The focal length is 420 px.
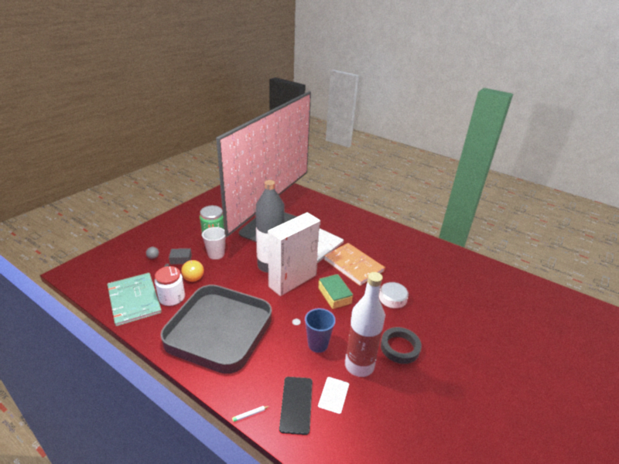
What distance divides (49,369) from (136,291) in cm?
50.2

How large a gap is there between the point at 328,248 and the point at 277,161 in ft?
1.166

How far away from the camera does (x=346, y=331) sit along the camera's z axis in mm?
1184

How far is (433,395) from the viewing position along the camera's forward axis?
1027mm

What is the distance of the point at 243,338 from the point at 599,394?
920mm

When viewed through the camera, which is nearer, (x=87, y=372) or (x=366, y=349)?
(x=87, y=372)

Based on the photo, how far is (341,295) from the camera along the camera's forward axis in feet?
4.104

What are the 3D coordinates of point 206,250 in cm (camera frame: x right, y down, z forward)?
(-34.8, 6.4, 142.2)

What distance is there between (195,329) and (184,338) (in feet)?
0.132

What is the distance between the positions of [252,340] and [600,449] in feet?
2.742

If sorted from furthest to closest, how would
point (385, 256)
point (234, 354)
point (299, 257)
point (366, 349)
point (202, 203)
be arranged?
1. point (202, 203)
2. point (385, 256)
3. point (299, 257)
4. point (234, 354)
5. point (366, 349)

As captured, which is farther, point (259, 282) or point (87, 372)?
point (259, 282)

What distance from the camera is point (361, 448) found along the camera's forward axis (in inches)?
35.84

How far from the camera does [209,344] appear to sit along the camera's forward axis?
44.12 inches

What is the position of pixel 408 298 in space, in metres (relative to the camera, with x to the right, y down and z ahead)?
(0.310, 0.207, 1.308)

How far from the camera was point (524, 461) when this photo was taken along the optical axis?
2.966ft

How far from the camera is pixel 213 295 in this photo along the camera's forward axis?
1.274 metres

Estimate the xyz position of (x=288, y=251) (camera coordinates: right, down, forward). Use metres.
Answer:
(-0.062, 0.057, 1.216)

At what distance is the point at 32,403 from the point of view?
1.151m

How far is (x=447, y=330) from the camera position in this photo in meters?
1.204

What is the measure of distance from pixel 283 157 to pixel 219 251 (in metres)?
0.404

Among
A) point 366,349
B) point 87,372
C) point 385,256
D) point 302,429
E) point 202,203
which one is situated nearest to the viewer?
point 87,372
